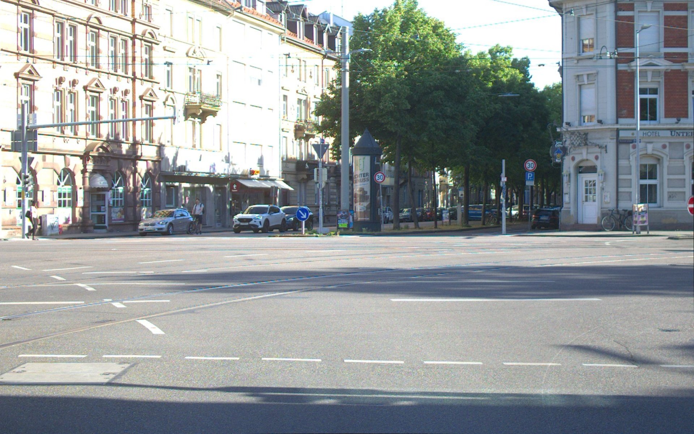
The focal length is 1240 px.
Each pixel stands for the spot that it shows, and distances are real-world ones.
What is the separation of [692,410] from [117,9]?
64.1 m

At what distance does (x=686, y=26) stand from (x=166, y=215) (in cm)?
2843

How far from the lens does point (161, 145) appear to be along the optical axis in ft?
247

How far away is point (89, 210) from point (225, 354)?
57398 mm

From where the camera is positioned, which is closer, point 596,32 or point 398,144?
point 596,32

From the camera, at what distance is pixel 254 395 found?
29.6 ft

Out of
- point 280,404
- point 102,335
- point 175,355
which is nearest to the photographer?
point 280,404

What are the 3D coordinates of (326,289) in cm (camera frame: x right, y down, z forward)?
(-27, 115, 1871)

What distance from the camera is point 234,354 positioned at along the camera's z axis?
441 inches

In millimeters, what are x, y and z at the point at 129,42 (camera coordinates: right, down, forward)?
(-12468, -9756, 71671)

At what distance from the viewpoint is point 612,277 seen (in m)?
21.5

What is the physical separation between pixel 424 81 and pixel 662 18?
15471mm

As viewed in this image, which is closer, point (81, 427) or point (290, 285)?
point (81, 427)

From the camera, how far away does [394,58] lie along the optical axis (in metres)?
68.0

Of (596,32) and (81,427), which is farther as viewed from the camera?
(596,32)

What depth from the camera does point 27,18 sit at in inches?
2393

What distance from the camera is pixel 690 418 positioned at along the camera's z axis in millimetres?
8610

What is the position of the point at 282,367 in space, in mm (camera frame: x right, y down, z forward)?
(-532, 1318, 10593)

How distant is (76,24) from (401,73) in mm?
17457

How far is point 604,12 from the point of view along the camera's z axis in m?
58.2

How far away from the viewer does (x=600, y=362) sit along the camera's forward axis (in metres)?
11.2

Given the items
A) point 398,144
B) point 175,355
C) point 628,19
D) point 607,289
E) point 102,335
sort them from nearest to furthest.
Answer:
point 175,355, point 102,335, point 607,289, point 628,19, point 398,144

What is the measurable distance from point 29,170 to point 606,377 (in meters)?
53.7
